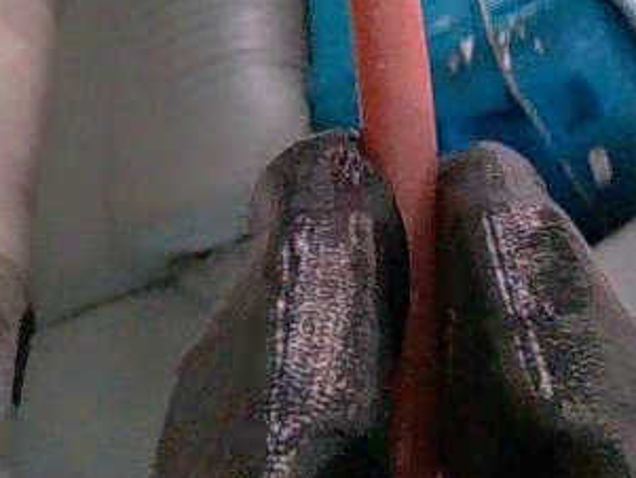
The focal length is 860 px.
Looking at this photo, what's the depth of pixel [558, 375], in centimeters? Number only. 6.1
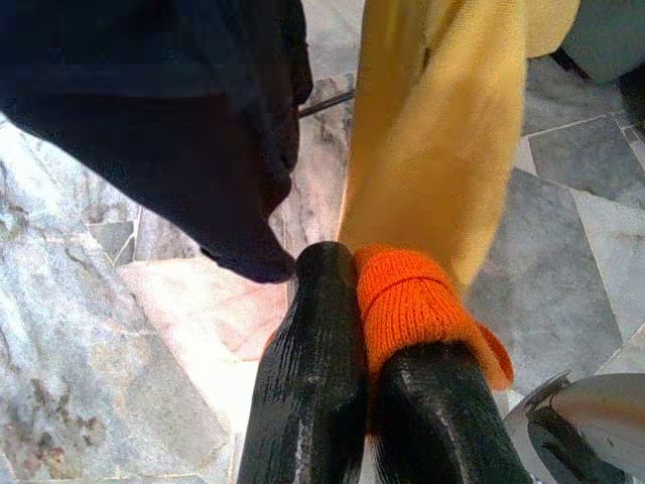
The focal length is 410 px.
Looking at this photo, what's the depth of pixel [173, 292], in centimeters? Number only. 79.3
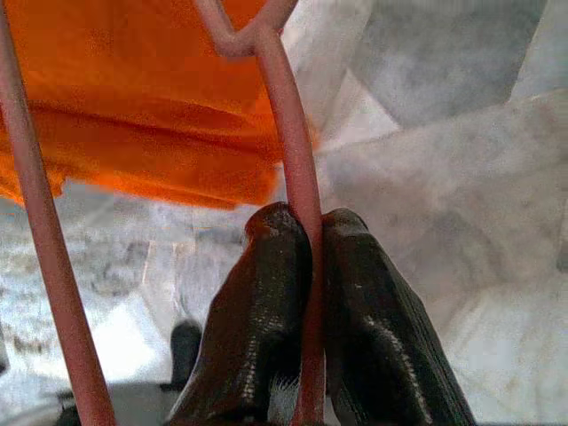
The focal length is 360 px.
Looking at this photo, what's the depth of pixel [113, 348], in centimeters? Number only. 75.3
